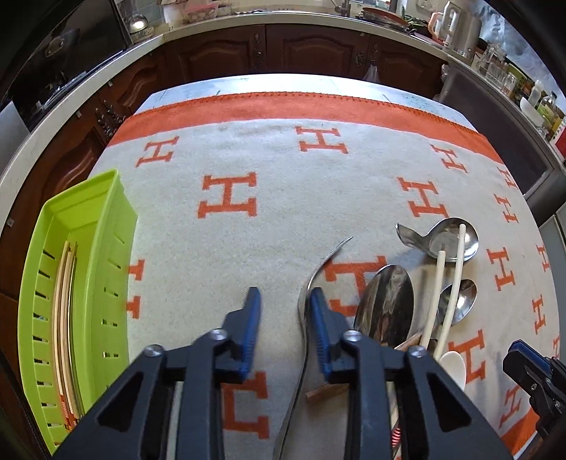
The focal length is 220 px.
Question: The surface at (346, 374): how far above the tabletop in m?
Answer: It's 0.050 metres up.

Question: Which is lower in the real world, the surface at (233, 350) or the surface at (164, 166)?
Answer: It's the surface at (164, 166).

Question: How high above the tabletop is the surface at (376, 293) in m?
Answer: Its height is 0.023 metres.

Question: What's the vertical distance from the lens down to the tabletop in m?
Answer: It's 0.130 metres up.

